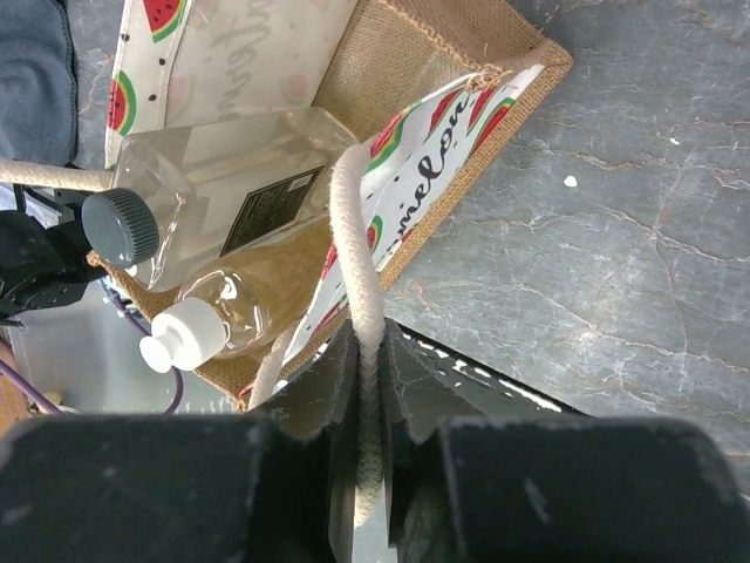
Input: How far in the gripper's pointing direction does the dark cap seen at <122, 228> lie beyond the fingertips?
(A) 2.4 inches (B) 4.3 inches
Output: A
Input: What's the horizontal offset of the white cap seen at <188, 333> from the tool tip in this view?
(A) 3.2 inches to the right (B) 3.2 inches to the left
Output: B
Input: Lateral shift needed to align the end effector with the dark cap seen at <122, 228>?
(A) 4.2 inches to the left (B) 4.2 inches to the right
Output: A
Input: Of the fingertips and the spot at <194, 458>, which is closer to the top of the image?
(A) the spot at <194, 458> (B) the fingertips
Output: B
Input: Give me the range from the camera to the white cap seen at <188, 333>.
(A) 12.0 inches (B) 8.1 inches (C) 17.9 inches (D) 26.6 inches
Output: B
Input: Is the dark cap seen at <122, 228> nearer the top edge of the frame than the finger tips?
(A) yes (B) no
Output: A
